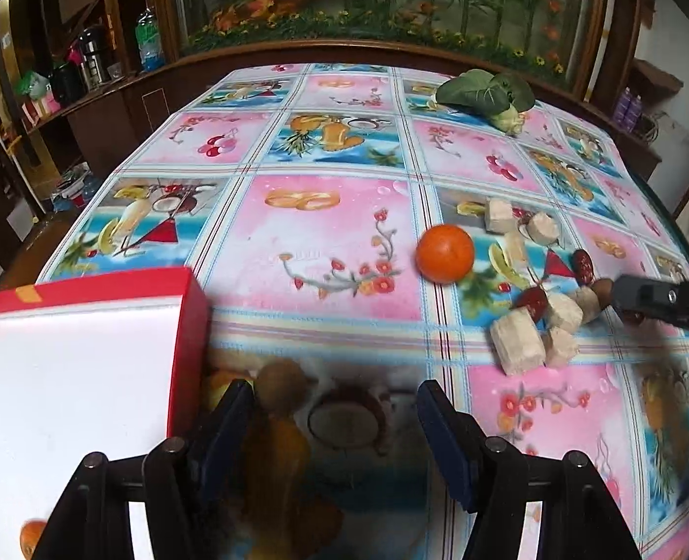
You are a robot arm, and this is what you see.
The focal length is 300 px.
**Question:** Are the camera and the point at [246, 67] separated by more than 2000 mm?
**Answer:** no

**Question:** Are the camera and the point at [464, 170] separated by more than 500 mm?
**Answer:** no

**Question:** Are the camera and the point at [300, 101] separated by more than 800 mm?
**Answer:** no

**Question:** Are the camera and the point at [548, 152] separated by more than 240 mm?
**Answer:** yes

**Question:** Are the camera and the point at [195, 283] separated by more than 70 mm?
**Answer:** yes

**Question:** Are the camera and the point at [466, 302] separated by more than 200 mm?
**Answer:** no

